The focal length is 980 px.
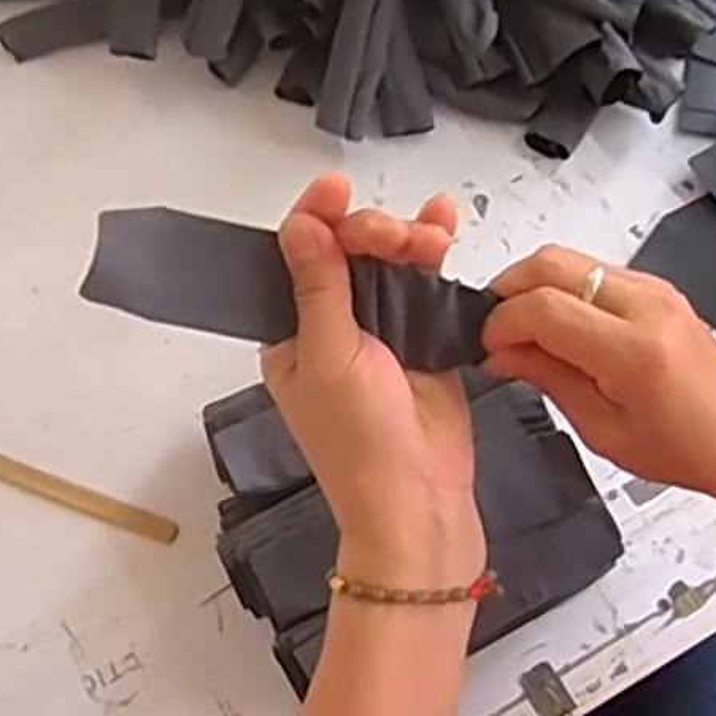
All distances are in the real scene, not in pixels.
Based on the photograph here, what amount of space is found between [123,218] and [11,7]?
0.486 m

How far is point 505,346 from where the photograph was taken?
1.251ft

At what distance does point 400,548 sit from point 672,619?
276 millimetres

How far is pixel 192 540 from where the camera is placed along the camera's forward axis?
1.976 feet

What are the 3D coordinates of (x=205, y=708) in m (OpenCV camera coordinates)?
(-0.088, 0.204, 0.560)

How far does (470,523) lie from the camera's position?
0.385m

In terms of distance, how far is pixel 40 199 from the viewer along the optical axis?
2.346ft

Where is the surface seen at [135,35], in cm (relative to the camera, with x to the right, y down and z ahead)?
(-15.6, -22.6, 72.8)

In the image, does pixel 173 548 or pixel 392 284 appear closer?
pixel 392 284

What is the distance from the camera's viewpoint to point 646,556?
57.6cm

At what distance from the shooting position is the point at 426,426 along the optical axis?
0.379 m

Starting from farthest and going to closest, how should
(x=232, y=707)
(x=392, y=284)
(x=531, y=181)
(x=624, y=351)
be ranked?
(x=531, y=181) > (x=232, y=707) > (x=392, y=284) > (x=624, y=351)

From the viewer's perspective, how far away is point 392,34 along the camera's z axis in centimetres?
70.1

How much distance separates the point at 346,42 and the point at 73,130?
205 mm

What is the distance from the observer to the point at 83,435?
645mm

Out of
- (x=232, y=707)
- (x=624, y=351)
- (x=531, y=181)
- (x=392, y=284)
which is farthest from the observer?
(x=531, y=181)

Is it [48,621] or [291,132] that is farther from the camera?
[291,132]

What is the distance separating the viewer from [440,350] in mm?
389

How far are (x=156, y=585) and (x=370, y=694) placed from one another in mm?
273

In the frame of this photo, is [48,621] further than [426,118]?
No

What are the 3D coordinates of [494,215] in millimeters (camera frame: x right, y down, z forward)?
(96, -99, 687)

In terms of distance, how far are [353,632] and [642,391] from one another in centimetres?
14.0

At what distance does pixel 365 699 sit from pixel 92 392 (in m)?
0.366
